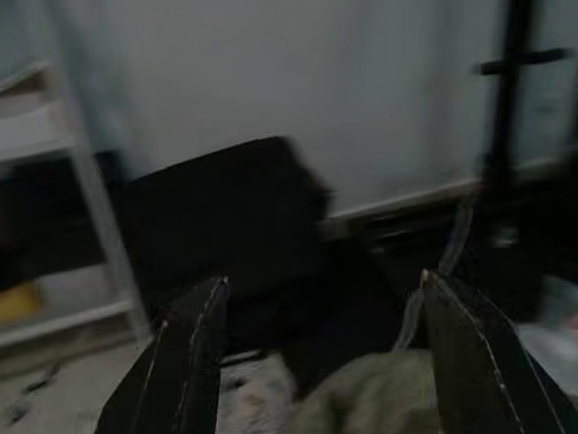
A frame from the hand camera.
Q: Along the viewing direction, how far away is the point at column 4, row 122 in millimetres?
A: 953
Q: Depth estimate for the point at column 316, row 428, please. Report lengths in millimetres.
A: 573
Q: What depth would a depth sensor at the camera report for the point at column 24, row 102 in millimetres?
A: 973
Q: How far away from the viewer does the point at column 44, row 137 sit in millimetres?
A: 984
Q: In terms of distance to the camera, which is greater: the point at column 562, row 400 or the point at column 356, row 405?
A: point at column 356, row 405
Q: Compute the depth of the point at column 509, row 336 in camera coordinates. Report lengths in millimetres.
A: 78
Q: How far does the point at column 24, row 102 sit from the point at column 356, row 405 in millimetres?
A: 827
